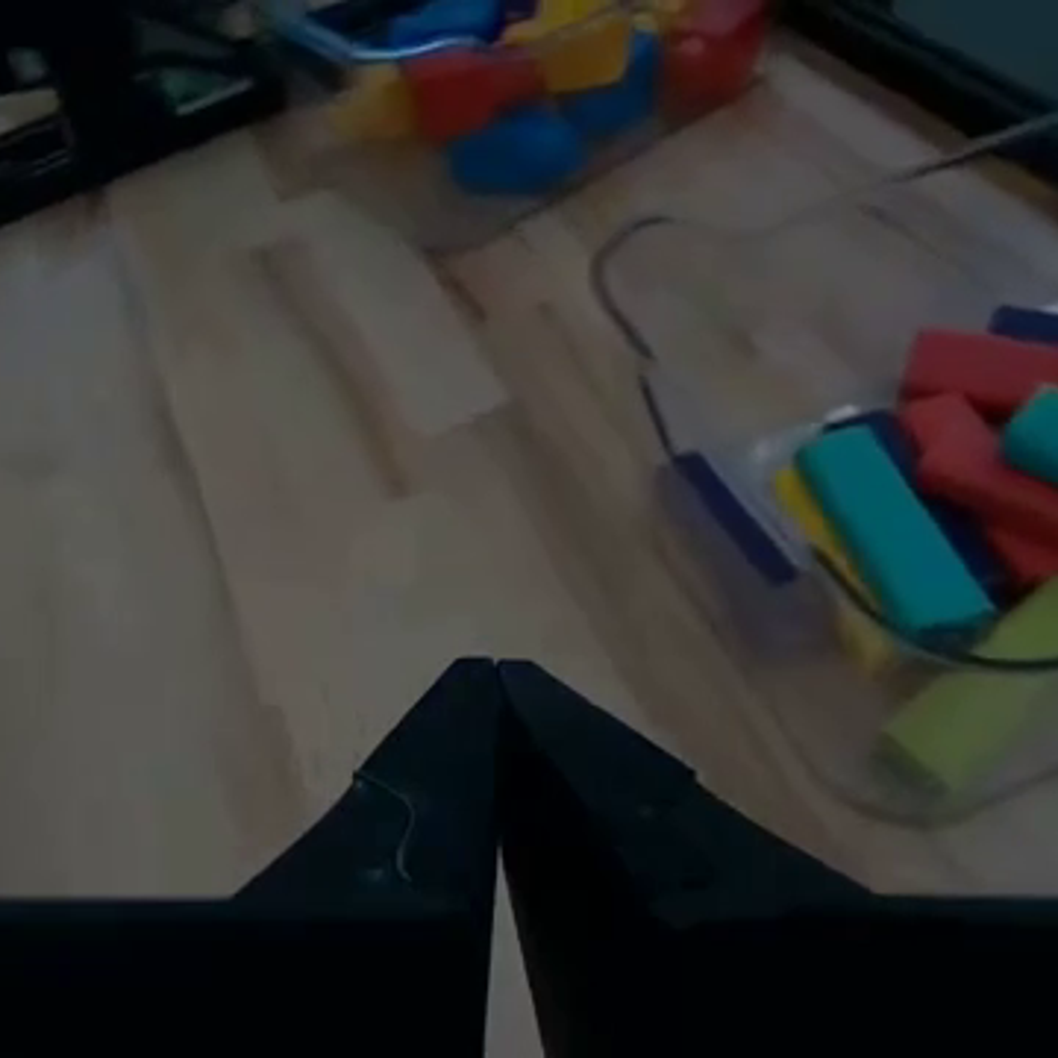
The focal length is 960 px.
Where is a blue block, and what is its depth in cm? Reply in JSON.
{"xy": [521, 157], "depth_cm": 46.9}
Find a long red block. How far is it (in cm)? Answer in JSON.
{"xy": [965, 474], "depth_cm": 29.0}
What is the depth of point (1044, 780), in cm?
26.1
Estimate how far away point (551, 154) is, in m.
0.469
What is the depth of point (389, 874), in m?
0.060
